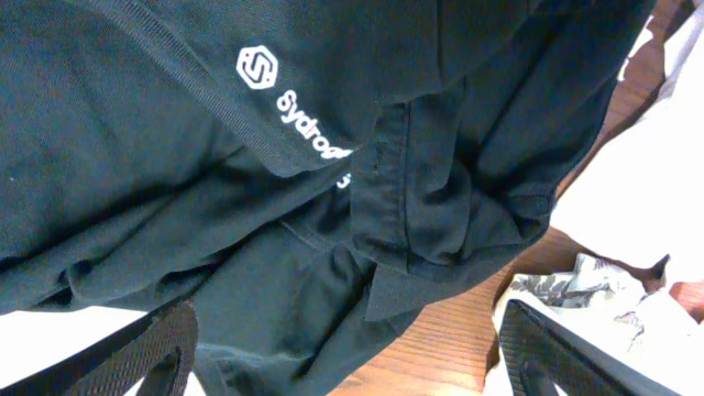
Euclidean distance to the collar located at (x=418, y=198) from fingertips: 9.9 cm
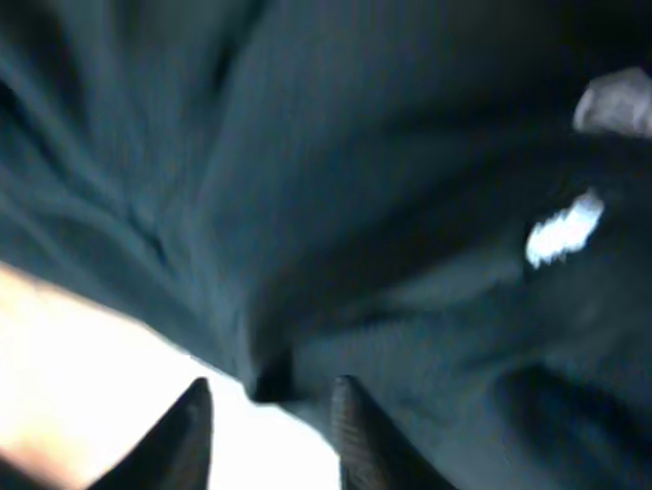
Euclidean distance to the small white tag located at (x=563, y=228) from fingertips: 10.7 cm
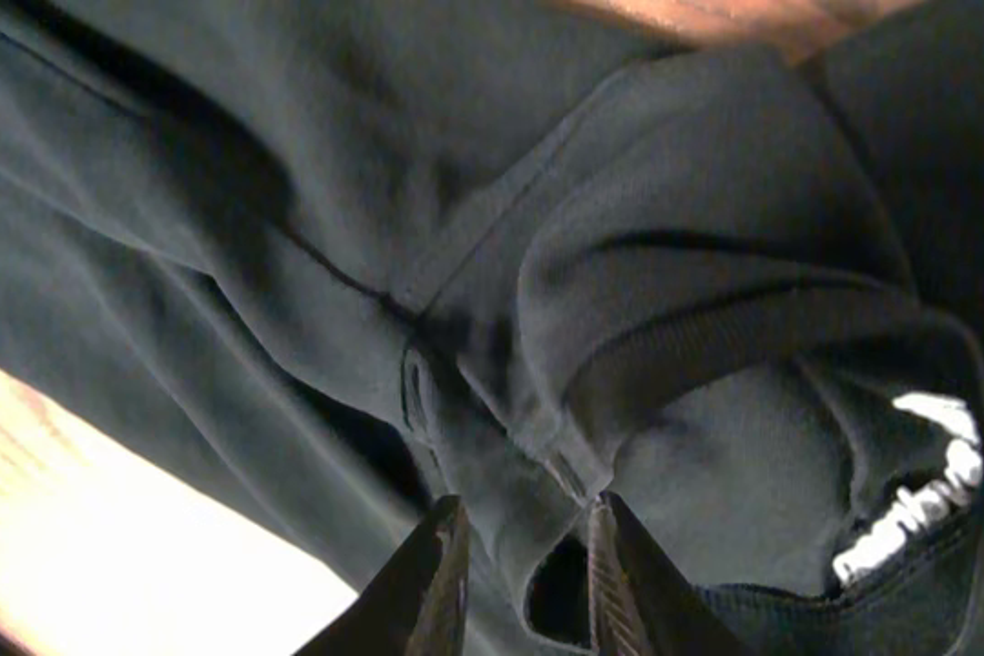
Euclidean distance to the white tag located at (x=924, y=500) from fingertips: 9.0 cm
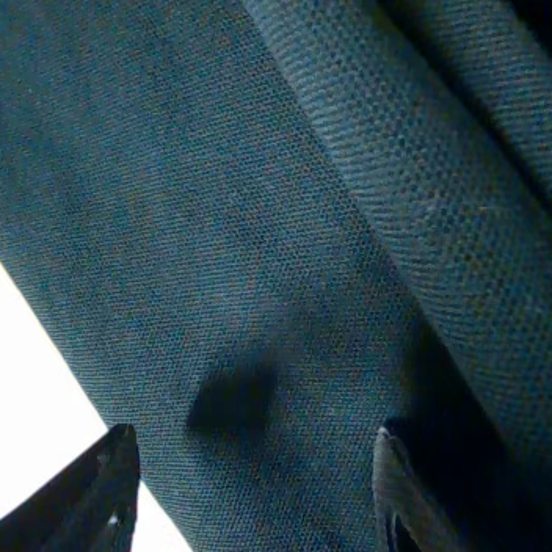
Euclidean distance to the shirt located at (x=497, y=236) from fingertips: 5.8 cm
